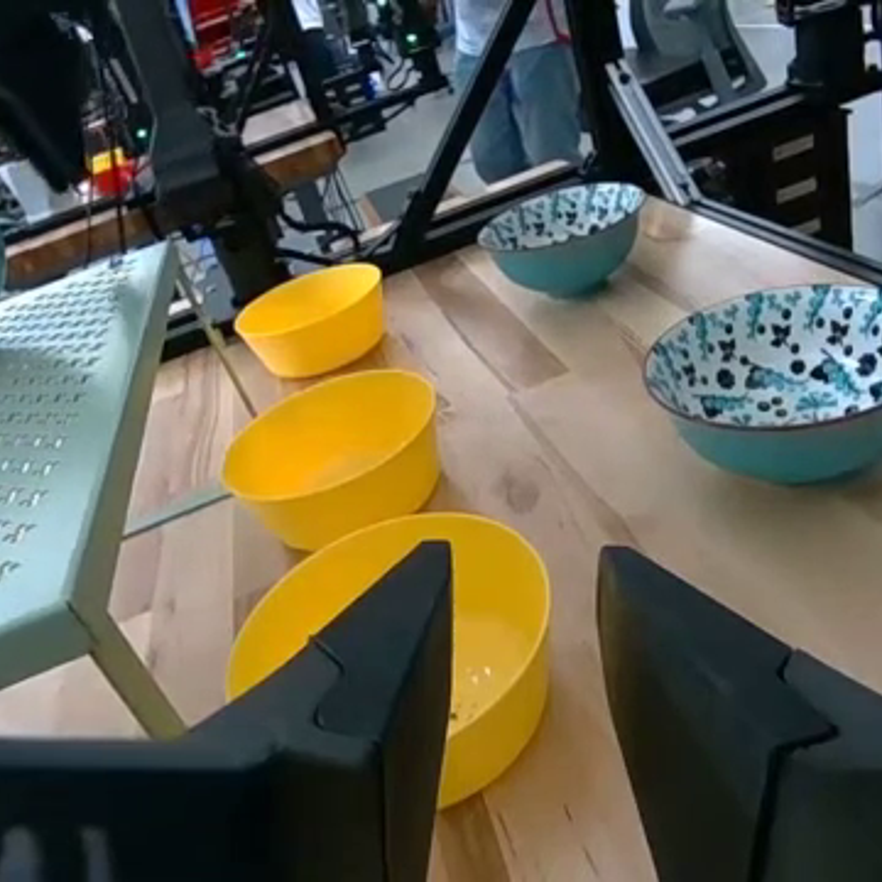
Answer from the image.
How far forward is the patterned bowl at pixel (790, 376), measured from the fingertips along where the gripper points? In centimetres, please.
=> 28.8 cm
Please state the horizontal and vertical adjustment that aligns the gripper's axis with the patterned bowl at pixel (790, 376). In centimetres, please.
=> right 15.1 cm and down 4.5 cm
